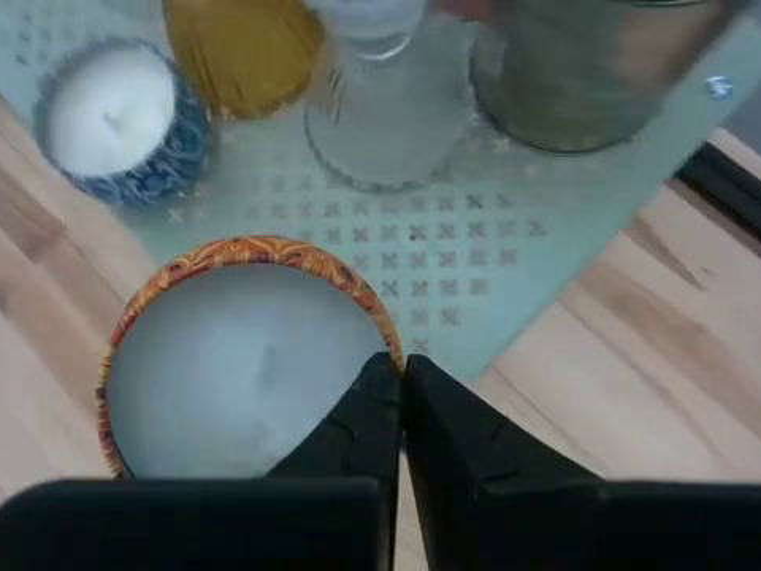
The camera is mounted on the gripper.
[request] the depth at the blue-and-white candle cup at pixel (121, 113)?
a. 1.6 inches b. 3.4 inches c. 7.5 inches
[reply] c. 7.5 inches
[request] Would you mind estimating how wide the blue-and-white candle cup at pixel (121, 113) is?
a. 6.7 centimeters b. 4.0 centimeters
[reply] a. 6.7 centimeters
